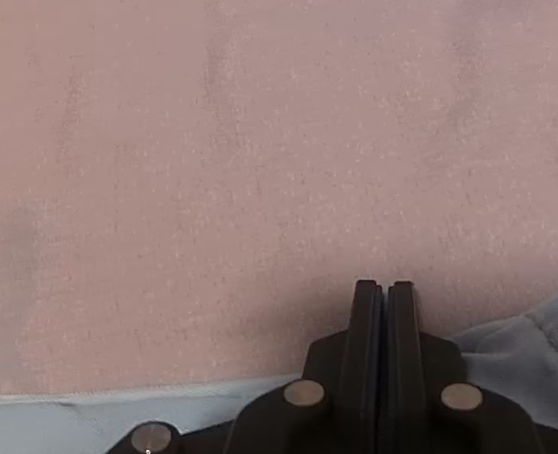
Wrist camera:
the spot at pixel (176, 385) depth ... 123 mm.
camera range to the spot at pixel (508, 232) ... 123 mm.
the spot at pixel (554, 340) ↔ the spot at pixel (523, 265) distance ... 23 mm.
